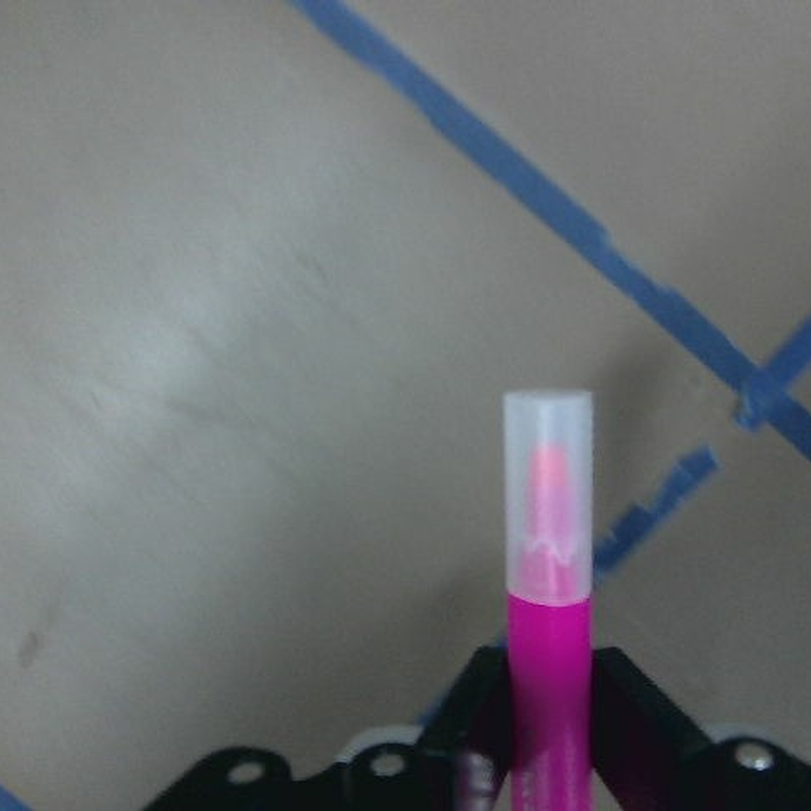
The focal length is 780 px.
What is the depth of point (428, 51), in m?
0.206
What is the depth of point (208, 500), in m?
0.219
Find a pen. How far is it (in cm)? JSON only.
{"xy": [546, 423], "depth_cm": 14.2}
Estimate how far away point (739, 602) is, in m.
0.226
